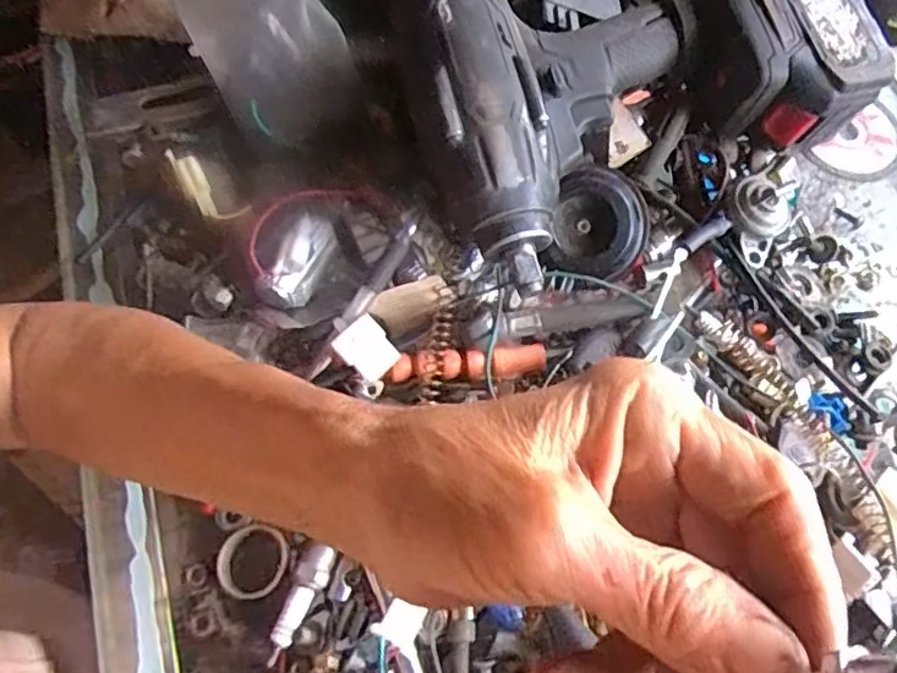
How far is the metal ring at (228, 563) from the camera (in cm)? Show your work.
Edge pixels: (252, 522), (252, 601)
Real size ≈ 3.5 cm
Apparent size = 601 - 522 = 79 px
Focal length ≈ 690 px
Distance from the camera = focal length · real size / apparent size = 690 · 3.5 / 79 = 30.6 cm
